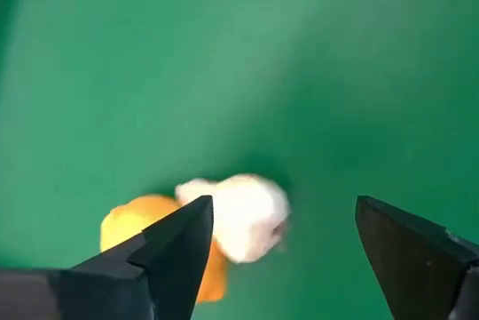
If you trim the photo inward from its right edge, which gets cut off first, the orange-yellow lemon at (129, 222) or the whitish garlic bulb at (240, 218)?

the whitish garlic bulb

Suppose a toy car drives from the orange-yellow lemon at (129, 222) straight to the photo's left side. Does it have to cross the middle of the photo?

no

